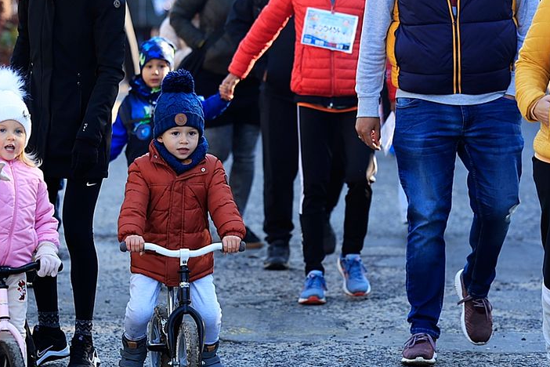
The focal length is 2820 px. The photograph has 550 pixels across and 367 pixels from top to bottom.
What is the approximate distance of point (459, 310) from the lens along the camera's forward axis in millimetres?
14414

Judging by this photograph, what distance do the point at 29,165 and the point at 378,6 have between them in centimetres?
195

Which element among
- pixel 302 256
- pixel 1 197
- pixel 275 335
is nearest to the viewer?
pixel 1 197

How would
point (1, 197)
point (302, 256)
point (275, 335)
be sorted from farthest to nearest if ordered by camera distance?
point (302, 256), point (275, 335), point (1, 197)

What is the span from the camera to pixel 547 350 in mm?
11383

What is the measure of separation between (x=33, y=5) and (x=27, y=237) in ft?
5.15

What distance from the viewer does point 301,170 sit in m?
15.5

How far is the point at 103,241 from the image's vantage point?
59.3 ft

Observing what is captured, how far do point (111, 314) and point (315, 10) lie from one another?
6.37 feet

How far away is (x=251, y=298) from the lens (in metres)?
15.0

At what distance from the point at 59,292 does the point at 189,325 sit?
170 inches

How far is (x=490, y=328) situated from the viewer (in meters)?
12.7

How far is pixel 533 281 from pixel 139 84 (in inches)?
101

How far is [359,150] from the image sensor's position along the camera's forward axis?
14914 mm

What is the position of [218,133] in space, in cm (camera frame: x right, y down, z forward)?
(-36, -32, 1797)

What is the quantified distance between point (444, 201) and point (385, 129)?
4.02 metres

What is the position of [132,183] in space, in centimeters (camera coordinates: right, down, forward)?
(-58, 0, 1138)

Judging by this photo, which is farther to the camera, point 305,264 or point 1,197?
point 305,264

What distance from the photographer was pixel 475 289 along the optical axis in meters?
12.8

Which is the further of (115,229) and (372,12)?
(115,229)

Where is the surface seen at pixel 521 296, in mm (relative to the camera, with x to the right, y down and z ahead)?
(1311, 602, 15031)

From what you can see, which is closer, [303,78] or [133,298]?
[133,298]

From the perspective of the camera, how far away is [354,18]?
14.6 meters
